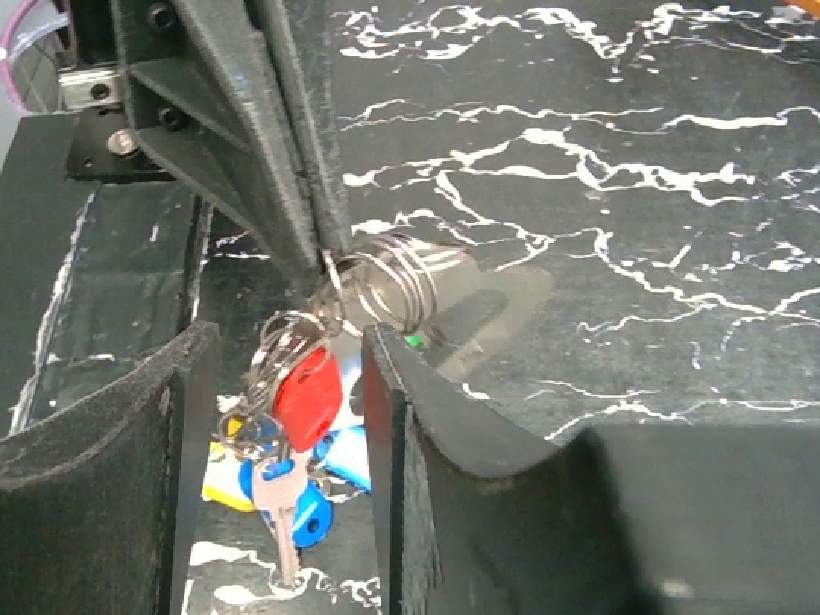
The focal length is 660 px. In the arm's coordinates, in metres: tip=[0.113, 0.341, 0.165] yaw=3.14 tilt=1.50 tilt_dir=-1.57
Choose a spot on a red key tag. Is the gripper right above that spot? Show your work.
Red key tag: pixel (309, 395)
Spot straight below the gripper: (293, 359)
Offset right in the image ≈ 0.003 m
Offset up in the image ≈ -0.005 m
Image right, in the arm's axes = (cos(yaw), sin(yaw)) = (cos(3.14), sin(3.14)) = (-1.000, 0.002)
Image up, in the arm's axes = (-sin(yaw), cos(yaw)) = (-0.002, -1.000)
Move = offset right * image right + offset up * image up = 0.003 * (-1.000, 0.002) + (-0.005) * (-0.002, -1.000) = (-0.003, 0.005) m
New position = tip + move = (0.113, 0.341) + (-0.003, 0.005) = (0.110, 0.346) m
Length of the move = sqrt((-0.003)^2 + 0.005^2) = 0.006 m
Lined up (within 0.02 m)? 0.006 < 0.02, so yes
